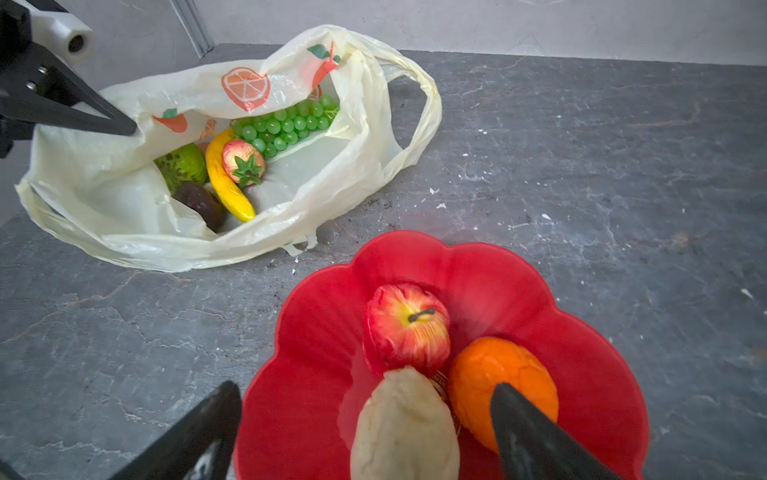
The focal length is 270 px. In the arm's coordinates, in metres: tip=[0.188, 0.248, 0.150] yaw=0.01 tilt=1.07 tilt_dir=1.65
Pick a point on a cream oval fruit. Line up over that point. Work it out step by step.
Cream oval fruit: pixel (405, 424)
Where the gripper would land: (380, 411)
Gap right in the image ~ 0.015 m
Gap up in the image ~ -0.006 m
Image right, in the arm's axes = (cos(yaw), sin(yaw)) = (cos(0.01), sin(0.01)) = (1.000, 0.010)
Image up, in the arm's axes = (-sin(yaw), cos(yaw)) = (-0.010, 1.000)
Move = gap right * image right + gap up * image up = 0.015 * (1.000, 0.010) + (-0.006) * (-0.010, 1.000) = (0.015, -0.006) m
New position = tip + move = (0.188, 0.248) + (0.015, -0.006) = (0.203, 0.242) m
Distance to move = sqrt(0.015**2 + (-0.006)**2) = 0.016 m
Lined up to begin with (within 0.02 m)? 0.016 < 0.02, so yes
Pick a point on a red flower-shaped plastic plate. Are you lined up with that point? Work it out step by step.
Red flower-shaped plastic plate: pixel (560, 332)
Where the gripper would land: (380, 411)
Gap right in the image ~ 0.131 m
Gap up in the image ~ 0.046 m
Image right, in the arm's axes = (cos(yaw), sin(yaw)) = (cos(0.01), sin(0.01)) = (1.000, 0.010)
Image up, in the arm's axes = (-sin(yaw), cos(yaw)) = (-0.010, 1.000)
Move = gap right * image right + gap up * image up = 0.131 * (1.000, 0.010) + 0.046 * (-0.010, 1.000) = (0.131, 0.047) m
New position = tip + move = (0.188, 0.248) + (0.131, 0.047) = (0.319, 0.295) m
Distance to move = sqrt(0.131**2 + 0.047**2) = 0.139 m
Lined up (within 0.02 m)? 0.139 >= 0.02, so no
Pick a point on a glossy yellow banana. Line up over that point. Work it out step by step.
Glossy yellow banana: pixel (226, 183)
Where the gripper would land: (380, 411)
Gap right in the image ~ -0.188 m
Gap up in the image ~ 0.235 m
Image right, in the arm's axes = (cos(yaw), sin(yaw)) = (cos(0.01), sin(0.01)) = (1.000, 0.010)
Image up, in the arm's axes = (-sin(yaw), cos(yaw)) = (-0.010, 1.000)
Move = gap right * image right + gap up * image up = -0.188 * (1.000, 0.010) + 0.235 * (-0.010, 1.000) = (-0.190, 0.233) m
New position = tip + move = (0.188, 0.248) + (-0.190, 0.233) = (-0.002, 0.481) m
Distance to move = sqrt((-0.190)**2 + 0.233**2) = 0.301 m
Lined up to begin with (within 0.02 m)? 0.301 >= 0.02, so no
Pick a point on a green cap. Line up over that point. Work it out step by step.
Green cap: pixel (249, 170)
Where the gripper would land: (380, 411)
Gap right in the image ~ -0.162 m
Gap up in the image ~ 0.254 m
Image right, in the arm's axes = (cos(yaw), sin(yaw)) = (cos(0.01), sin(0.01)) = (1.000, 0.010)
Image up, in the arm's axes = (-sin(yaw), cos(yaw)) = (-0.010, 1.000)
Move = gap right * image right + gap up * image up = -0.162 * (1.000, 0.010) + 0.254 * (-0.010, 1.000) = (-0.165, 0.252) m
New position = tip + move = (0.188, 0.248) + (-0.165, 0.252) = (0.023, 0.500) m
Distance to move = sqrt((-0.165)**2 + 0.252**2) = 0.301 m
Lined up to begin with (within 0.02 m)? 0.301 >= 0.02, so no
